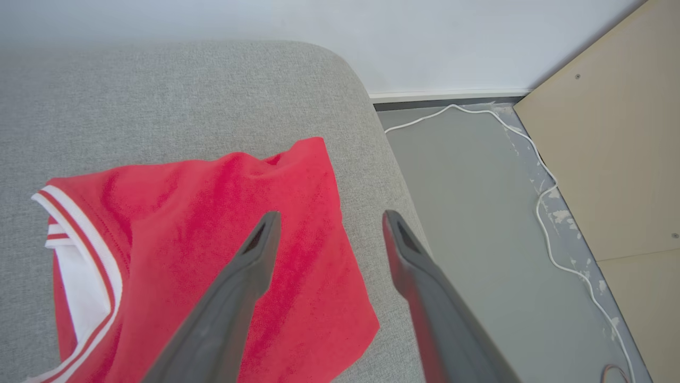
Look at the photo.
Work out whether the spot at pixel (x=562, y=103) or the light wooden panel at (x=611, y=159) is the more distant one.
The spot at pixel (x=562, y=103)
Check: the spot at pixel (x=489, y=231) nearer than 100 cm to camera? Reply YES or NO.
YES
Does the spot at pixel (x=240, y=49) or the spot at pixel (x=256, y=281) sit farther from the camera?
The spot at pixel (x=240, y=49)
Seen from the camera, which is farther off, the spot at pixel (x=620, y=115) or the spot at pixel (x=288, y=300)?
The spot at pixel (x=620, y=115)
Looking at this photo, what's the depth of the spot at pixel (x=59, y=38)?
34.0 cm
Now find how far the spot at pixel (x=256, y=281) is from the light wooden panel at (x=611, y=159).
99.6 cm
